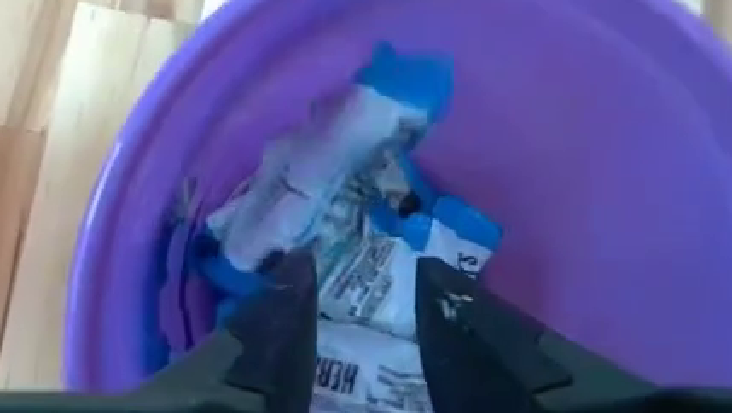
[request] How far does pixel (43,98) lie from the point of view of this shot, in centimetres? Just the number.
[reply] 18.2
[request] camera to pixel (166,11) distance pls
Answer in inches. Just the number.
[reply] 7.7
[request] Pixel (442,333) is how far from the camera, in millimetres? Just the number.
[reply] 88
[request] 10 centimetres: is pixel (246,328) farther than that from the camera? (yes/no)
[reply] No
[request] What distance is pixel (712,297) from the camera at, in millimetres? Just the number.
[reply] 153
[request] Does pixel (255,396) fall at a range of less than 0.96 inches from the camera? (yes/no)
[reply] No
